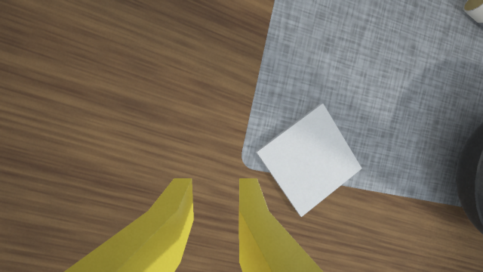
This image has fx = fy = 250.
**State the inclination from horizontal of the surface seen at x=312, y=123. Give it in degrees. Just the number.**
0

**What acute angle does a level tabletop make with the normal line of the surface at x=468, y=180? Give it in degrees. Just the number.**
12

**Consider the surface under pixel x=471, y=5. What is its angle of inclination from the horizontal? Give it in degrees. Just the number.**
90

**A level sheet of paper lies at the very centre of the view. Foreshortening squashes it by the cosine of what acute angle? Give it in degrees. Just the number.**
13

